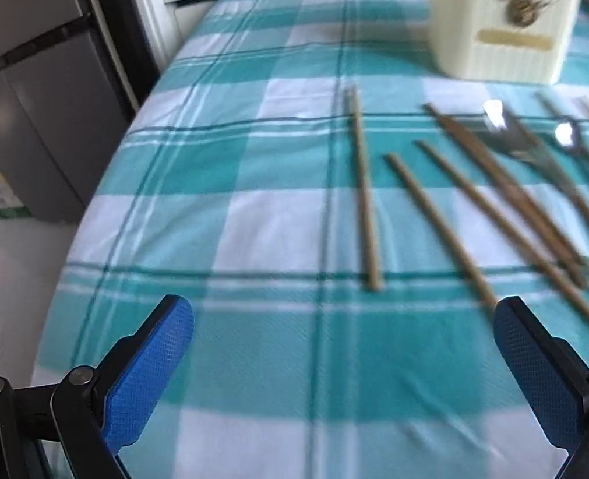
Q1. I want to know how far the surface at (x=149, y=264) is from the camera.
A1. approx. 0.269 meters

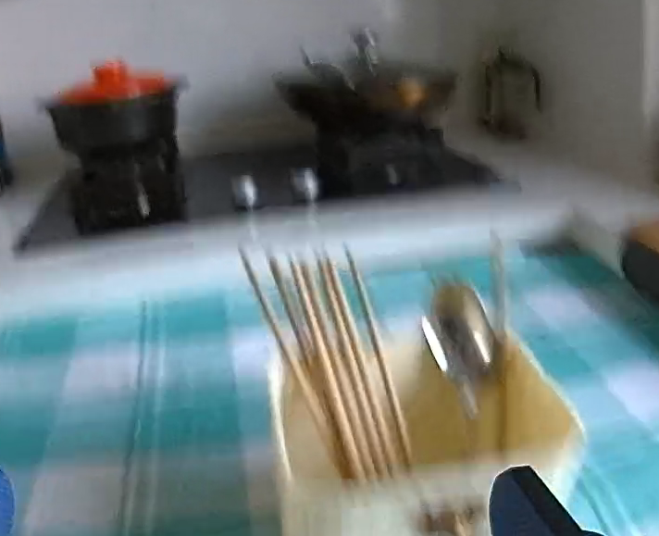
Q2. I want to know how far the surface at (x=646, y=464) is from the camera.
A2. approx. 0.408 meters

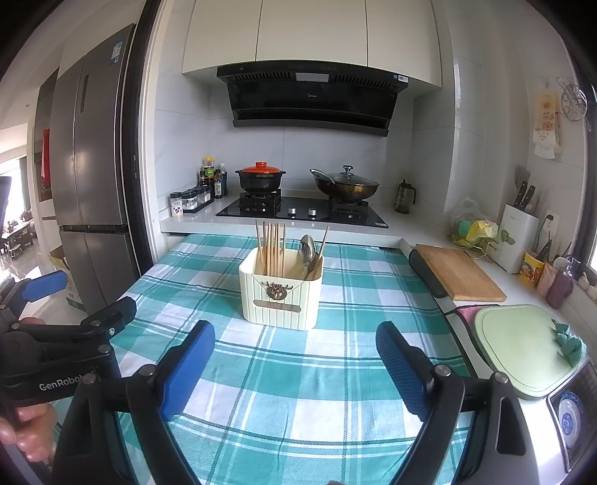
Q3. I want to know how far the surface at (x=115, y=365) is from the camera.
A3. approx. 0.077 meters

